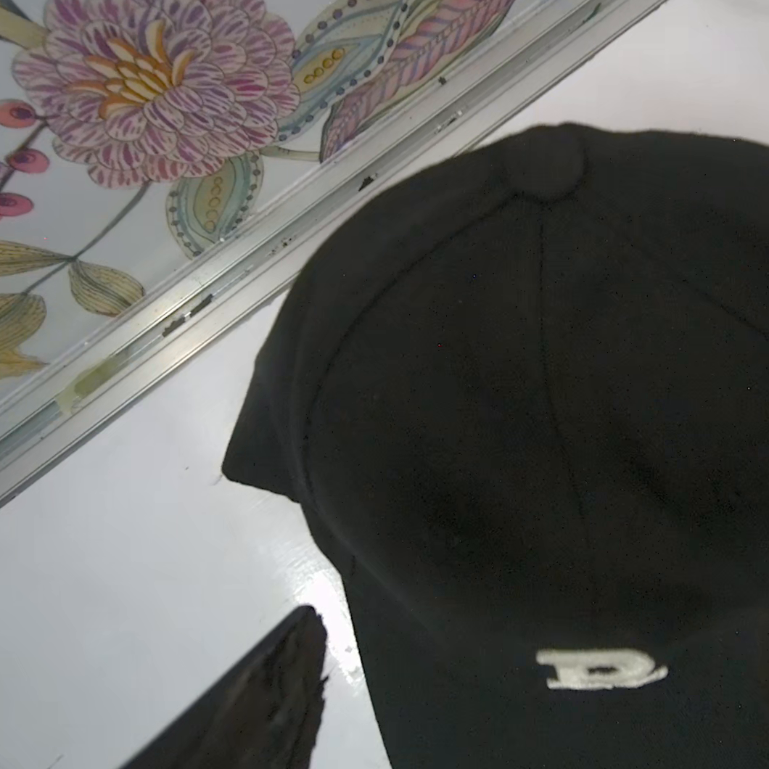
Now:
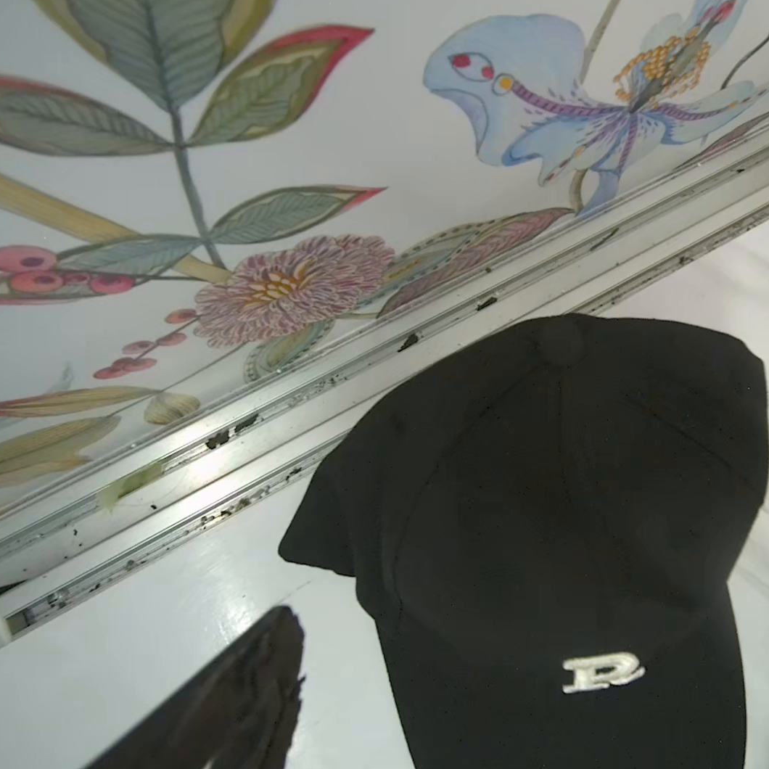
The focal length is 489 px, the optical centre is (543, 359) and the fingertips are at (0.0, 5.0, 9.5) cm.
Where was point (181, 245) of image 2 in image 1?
out of view
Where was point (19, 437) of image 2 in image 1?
out of view
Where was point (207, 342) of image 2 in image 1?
[88, 174]
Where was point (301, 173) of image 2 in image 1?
out of view
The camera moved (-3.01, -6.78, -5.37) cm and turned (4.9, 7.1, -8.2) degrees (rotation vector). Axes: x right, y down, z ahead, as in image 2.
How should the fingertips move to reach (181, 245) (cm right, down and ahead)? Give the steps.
Same point in image 1: out of view, so can't triangulate
Depth: about 15.9 cm
Right of the camera: about -11.8 cm
Down from the camera: about -3.5 cm
Offset = (right, down, depth) - fingertips = (-11.8, -3.5, 15.9) - (0.0, 5.0, 9.5) = (-11.8, -8.5, 6.4) cm
Between the fingers? no
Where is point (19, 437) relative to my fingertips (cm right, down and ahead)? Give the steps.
Same point in image 1: out of view, so can't triangulate
Depth: about 21.0 cm
Right of the camera = (x - centre x) * depth / focal length = (19 - 543) * 21.0 / 489 = -22.5 cm
Down from the camera = (y - centre y) * depth / focal length = (437 - 359) * 21.0 / 489 = 3.3 cm
Offset = (right, down, depth) - fingertips = (-22.5, 3.3, 21.0) - (0.0, 5.0, 9.5) = (-22.5, -1.7, 11.5) cm
Between the fingers? no
